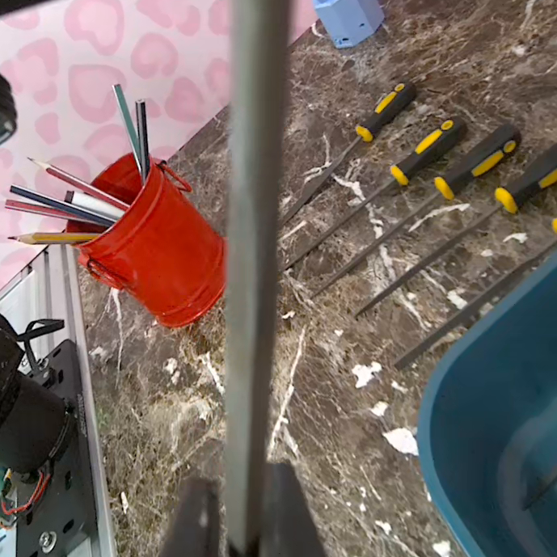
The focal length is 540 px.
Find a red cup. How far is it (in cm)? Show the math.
Position in the image: (158, 256)
Edges: (114, 288), (189, 202)
Apparent span = √((189 - 114)² + (288 - 202)²) = 114 px
Physical span ≈ 8.8 cm
Depth = focal length · physical span / apparent span = 540 · 8.8 / 114 = 41.7 cm
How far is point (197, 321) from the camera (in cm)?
46.2
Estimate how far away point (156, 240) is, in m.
0.42
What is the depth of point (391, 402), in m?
0.31
